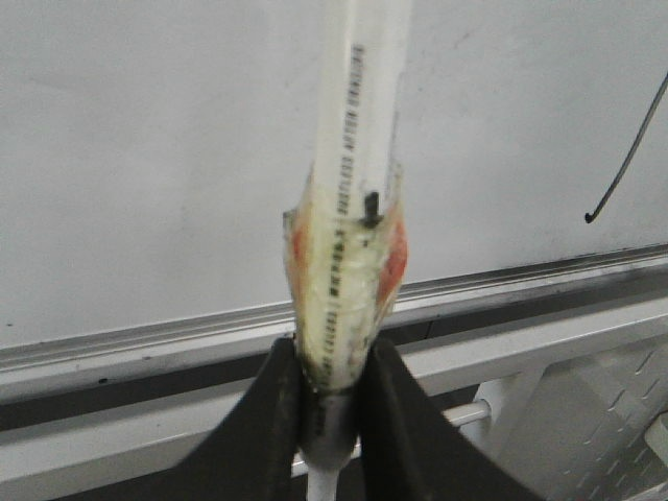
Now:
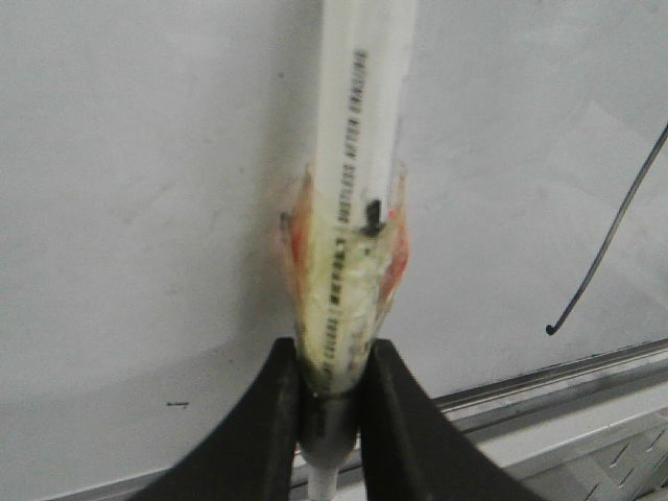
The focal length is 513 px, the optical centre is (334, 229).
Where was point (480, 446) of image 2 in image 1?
[524, 326]
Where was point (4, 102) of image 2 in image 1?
out of view
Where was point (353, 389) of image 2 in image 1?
on the gripper
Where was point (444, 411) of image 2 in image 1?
[497, 286]
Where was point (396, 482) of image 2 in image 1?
on the gripper
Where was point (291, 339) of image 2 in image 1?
on the gripper
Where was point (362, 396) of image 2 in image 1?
on the gripper
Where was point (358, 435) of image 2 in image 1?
on the gripper
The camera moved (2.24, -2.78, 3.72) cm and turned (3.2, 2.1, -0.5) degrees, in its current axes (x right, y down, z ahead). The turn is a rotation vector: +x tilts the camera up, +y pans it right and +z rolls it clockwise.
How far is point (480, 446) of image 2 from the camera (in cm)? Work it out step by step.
Same point in image 1: (524, 326)
Lens distortion: small
Without the rotation = (524, 326) rotated by (-3.2, -2.1, 0.5) degrees = (504, 356)
Disparity in y = 356 - 446 = -90 px
Pixels from centre = 356 - 229 = 127 px
Depth = (focal length * move down - pixels from centre * move ahead) / disparity = (513 * (-2.78) - 127 * 3.72) / (-90) = (-1426.14 - 472.44) / (-90) = -1898.58 / (-90) = 21.1 cm
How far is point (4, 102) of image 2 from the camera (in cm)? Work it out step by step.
Same point in image 1: out of view, so can't triangulate
Depth: about 7.2 cm
